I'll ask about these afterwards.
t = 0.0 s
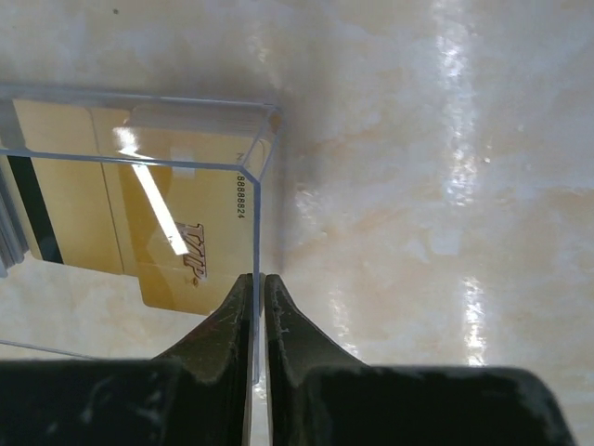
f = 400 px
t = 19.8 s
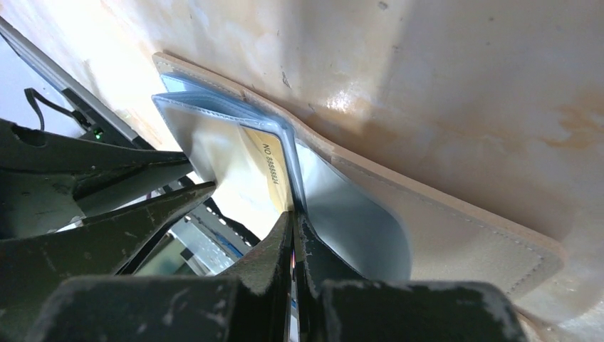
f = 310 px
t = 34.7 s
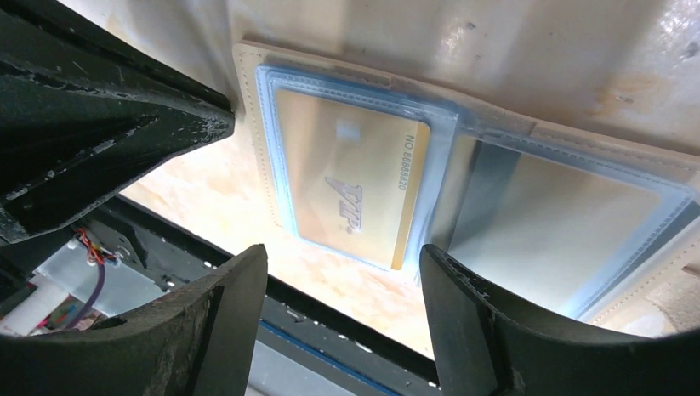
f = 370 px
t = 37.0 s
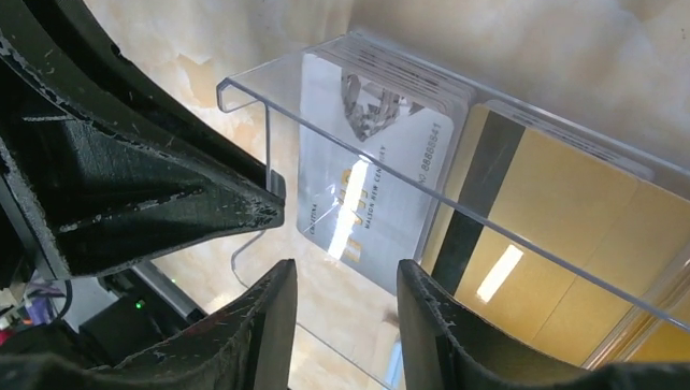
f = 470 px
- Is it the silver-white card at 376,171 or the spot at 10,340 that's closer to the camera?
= silver-white card at 376,171
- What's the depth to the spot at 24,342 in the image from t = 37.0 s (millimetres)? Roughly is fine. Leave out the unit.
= 403
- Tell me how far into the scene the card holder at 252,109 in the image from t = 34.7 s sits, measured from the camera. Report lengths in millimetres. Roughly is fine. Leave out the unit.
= 152
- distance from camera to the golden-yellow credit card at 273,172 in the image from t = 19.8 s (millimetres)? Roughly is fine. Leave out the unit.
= 122
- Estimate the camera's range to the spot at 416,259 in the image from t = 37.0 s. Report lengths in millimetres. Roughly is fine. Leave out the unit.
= 180
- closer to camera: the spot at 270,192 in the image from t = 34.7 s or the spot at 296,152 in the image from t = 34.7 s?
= spot at 296,152 in the image from t = 34.7 s
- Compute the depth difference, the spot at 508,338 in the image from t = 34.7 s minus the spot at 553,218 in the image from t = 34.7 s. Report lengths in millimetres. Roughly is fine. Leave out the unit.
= -55
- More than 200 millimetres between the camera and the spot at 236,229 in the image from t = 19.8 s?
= yes
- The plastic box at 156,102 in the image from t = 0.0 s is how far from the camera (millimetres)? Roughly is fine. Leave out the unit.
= 164
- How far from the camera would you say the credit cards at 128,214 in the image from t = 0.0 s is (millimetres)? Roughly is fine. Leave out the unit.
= 167
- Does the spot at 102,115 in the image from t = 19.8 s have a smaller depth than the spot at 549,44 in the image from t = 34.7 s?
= no
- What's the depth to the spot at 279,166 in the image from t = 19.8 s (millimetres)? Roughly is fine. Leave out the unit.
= 116
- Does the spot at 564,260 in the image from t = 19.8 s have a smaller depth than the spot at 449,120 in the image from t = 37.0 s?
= yes
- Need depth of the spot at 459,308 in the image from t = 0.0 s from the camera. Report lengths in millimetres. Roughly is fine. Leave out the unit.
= 202
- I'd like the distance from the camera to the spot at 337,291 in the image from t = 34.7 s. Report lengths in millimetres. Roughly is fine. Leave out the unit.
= 239
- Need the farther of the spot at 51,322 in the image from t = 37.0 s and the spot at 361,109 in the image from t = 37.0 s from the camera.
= spot at 51,322 in the image from t = 37.0 s
